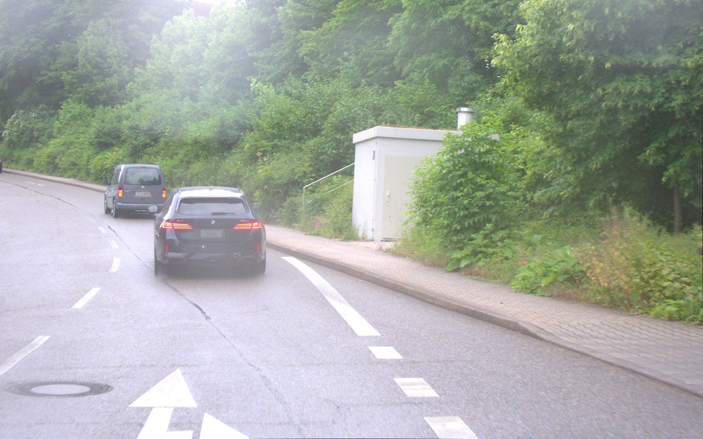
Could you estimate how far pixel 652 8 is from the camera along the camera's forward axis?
1765cm

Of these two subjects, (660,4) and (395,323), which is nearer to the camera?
(395,323)

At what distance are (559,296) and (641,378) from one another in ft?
21.3

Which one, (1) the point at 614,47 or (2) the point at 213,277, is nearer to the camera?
(1) the point at 614,47

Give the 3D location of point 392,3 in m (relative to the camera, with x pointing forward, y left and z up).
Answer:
(44.56, -1.54, 7.47)

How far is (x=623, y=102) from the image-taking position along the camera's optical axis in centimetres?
1796

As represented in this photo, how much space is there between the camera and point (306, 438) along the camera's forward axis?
8.00 meters

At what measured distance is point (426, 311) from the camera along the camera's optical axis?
1601 centimetres

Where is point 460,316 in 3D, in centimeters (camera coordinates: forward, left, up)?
(1551, -137, -125)

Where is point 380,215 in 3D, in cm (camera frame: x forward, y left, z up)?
(3057, -77, -1)

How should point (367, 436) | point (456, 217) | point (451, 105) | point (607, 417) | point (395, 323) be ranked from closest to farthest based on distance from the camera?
1. point (367, 436)
2. point (607, 417)
3. point (395, 323)
4. point (456, 217)
5. point (451, 105)

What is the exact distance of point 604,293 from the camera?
16687mm

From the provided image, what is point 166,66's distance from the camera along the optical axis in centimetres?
7639

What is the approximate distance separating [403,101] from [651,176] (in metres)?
19.5

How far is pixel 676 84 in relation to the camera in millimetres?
17829

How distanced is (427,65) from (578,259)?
74.4ft

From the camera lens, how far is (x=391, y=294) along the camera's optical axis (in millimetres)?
18344

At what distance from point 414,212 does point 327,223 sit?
4.13 m

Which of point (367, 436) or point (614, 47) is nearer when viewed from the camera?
point (367, 436)

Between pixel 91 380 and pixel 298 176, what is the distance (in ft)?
93.3

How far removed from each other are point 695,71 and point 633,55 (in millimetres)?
1046

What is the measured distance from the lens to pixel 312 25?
5605 cm

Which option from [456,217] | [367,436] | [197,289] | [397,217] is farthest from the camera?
[397,217]
